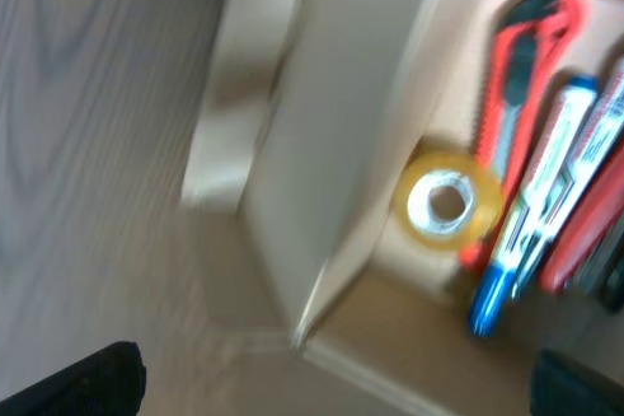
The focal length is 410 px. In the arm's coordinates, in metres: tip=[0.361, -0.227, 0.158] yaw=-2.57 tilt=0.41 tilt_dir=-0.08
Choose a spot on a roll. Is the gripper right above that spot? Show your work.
Roll: at (447, 200)
Going straight down, the gripper lands at: (416, 230)
Offset right in the image ≈ 0.015 m
Offset up in the image ≈ 0.016 m
Image right, in the arm's axes = (cos(yaw), sin(yaw)) = (cos(-2.57), sin(-2.57)) = (-0.841, -0.541)
Image up, in the arm's axes = (-sin(yaw), cos(yaw)) = (0.541, -0.841)
Move = offset right × image right + offset up × image up = 0.015 × (-0.841, -0.541) + 0.016 × (0.541, -0.841) = (-0.004, -0.022) m
New position = tip + move = (0.361, -0.227) + (-0.004, -0.022) = (0.357, -0.249) m
Length of the move = √((-0.004)² + (-0.022)²) = 0.022 m
Lined up (within 0.02 m)? 0.022 ≥ 0.02, so no
